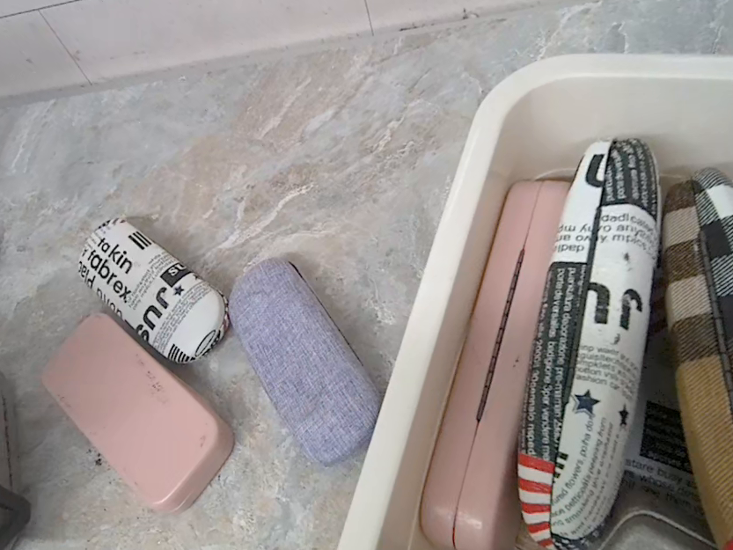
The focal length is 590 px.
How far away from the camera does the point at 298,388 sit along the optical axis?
393mm

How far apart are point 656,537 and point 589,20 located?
17.63 inches

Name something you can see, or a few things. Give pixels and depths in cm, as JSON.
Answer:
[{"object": "flag-striped case", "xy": [597, 351], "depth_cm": 21.0}]

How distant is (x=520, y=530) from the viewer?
25.1 cm

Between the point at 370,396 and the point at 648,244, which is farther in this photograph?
the point at 370,396

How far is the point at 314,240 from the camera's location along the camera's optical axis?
1.612ft

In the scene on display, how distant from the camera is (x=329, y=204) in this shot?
0.507 metres

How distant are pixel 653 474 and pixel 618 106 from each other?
15.1 cm

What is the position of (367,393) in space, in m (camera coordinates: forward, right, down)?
(0.377, 0.000, 0.073)

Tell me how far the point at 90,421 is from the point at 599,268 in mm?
361

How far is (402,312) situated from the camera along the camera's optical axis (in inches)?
17.26

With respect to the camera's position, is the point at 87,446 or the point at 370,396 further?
the point at 87,446

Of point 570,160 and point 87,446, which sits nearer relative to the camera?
point 570,160

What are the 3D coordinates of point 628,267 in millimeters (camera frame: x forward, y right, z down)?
(221, 97, -1)

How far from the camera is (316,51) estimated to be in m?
0.609

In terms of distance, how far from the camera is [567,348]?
214 millimetres

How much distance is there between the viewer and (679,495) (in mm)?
242

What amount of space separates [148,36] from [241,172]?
0.624 feet
